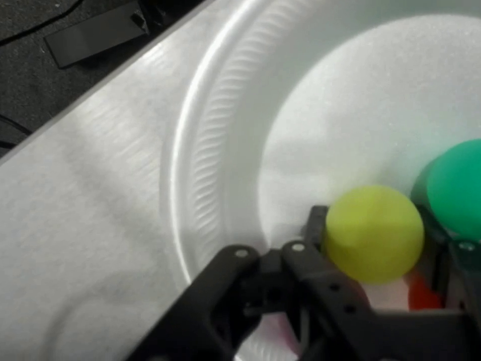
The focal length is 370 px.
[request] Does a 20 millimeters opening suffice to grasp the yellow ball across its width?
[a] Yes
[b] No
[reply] b
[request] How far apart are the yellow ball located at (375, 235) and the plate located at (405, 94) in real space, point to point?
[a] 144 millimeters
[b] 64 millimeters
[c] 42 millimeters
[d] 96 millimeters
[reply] b
